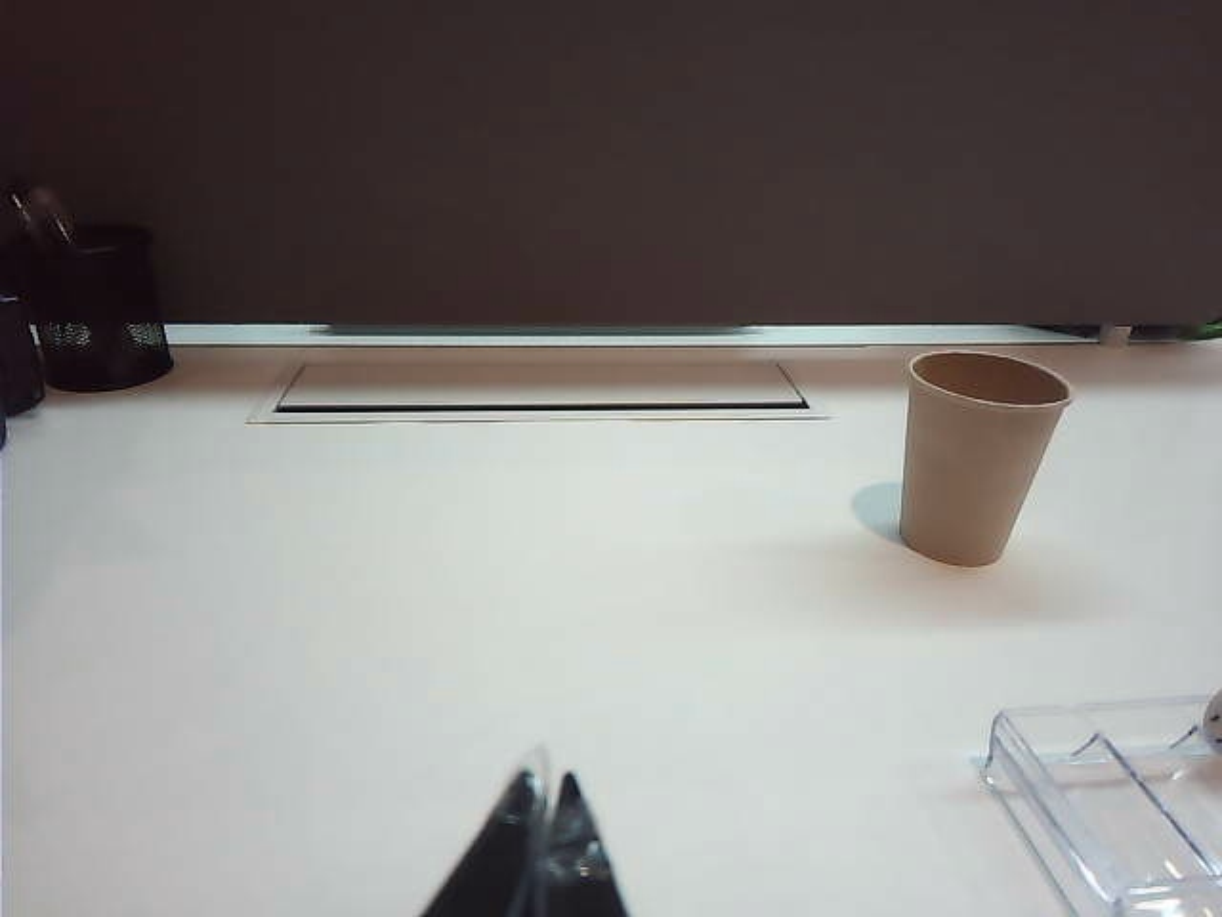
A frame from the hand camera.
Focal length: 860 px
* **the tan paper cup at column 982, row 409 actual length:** 10.9 cm
